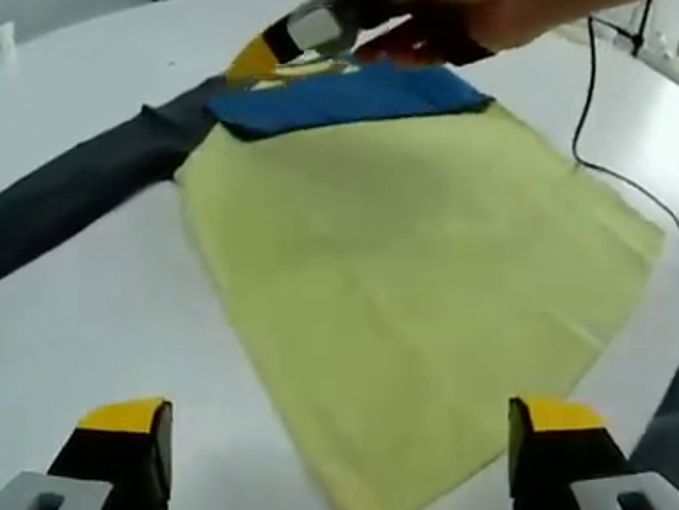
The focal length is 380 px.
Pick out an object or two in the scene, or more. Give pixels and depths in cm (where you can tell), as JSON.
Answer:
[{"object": "black cable", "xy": [575, 150]}, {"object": "garment", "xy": [343, 100], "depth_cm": 35.5}, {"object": "flat yellow-green template", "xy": [415, 270], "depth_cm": 22.3}, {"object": "long dark grey sleeve", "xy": [11, 226]}, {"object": "counter", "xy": [31, 342], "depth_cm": 16.0}]

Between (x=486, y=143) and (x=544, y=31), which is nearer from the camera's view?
(x=544, y=31)

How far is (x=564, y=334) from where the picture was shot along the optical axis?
200 millimetres

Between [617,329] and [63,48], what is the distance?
0.909 meters

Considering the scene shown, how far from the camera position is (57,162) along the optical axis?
0.852 feet

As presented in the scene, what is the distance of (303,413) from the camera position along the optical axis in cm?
16.2

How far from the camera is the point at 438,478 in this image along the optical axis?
0.145 meters

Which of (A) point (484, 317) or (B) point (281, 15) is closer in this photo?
(A) point (484, 317)

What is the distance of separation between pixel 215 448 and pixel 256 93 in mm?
323

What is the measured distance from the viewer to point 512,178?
30.2cm

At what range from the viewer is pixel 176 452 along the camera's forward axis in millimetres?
141

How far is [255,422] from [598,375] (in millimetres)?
196

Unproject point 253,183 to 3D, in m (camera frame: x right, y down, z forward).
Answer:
(-0.062, -0.050, 0.262)

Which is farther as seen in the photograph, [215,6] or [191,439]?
[215,6]

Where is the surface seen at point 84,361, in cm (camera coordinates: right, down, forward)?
(-13.4, 5.8, 16.1)

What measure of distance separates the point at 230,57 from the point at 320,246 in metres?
0.353

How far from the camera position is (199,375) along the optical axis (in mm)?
168

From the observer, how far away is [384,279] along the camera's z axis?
0.713 ft
